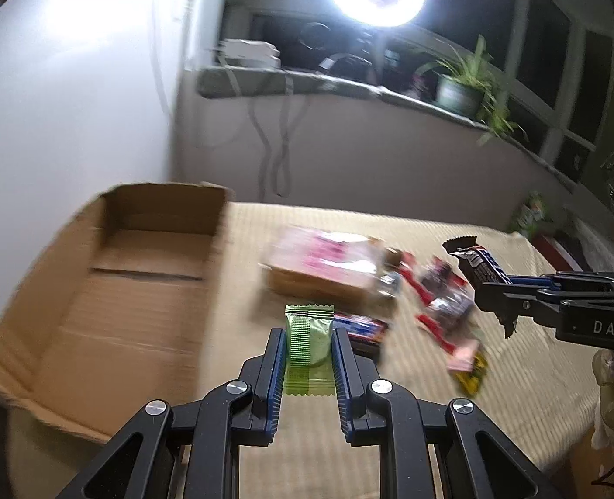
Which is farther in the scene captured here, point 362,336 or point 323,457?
point 362,336

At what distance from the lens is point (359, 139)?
2.097 ft

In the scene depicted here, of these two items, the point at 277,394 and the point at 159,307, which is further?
the point at 159,307

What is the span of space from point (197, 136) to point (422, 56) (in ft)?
2.343

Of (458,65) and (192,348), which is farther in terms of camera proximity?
(458,65)

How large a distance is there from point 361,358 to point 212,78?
65.1 cm

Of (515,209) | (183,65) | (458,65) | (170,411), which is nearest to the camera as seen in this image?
(170,411)

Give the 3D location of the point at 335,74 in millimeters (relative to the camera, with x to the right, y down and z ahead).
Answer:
(73, -461, 594)

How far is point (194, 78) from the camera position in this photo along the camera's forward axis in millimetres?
503

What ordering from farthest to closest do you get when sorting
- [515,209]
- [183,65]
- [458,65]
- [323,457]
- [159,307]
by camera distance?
[515,209] > [458,65] > [183,65] > [159,307] > [323,457]

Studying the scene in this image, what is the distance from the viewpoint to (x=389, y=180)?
716 millimetres

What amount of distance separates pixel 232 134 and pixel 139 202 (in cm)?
40.4

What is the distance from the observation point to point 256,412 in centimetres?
6.9

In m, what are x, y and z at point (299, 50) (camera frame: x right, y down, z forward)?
(-0.039, -1.037, 1.118)

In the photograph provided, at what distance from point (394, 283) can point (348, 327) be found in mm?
90

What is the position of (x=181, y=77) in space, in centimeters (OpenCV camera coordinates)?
(-29.7, -41.5, 49.4)

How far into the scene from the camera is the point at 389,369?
20.5 cm

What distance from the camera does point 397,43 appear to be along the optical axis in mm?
603

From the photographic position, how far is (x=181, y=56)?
1.500 feet

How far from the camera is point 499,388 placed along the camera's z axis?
191mm

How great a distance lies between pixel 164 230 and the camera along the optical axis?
295 millimetres

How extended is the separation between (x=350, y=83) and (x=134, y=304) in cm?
62.5

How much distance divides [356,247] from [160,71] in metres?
0.508
